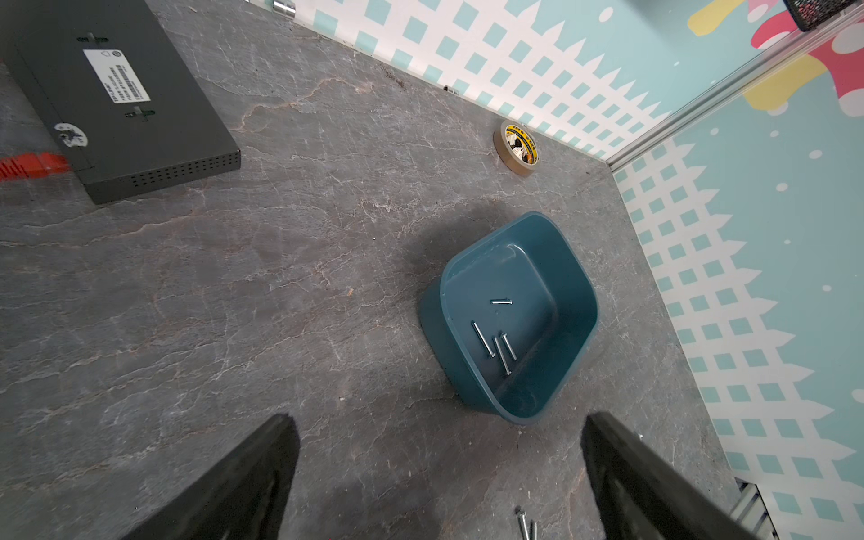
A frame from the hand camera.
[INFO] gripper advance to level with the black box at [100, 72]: 0.192 m
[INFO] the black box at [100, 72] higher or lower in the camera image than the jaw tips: higher
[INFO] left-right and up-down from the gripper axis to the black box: left: 0.245 m, up: 0.105 m
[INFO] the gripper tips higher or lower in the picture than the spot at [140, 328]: lower
